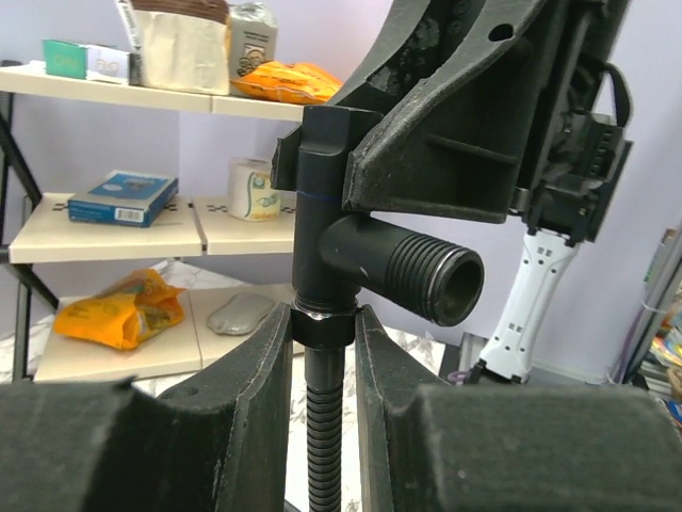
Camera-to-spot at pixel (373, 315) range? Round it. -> About 13 centimetres.
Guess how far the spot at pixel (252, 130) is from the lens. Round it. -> Approximately 91 centimetres.
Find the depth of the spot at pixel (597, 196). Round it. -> Depth: 49 centimetres.
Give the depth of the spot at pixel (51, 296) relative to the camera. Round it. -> Close to 68 centimetres.
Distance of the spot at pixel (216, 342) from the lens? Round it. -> 73 centimetres or so.
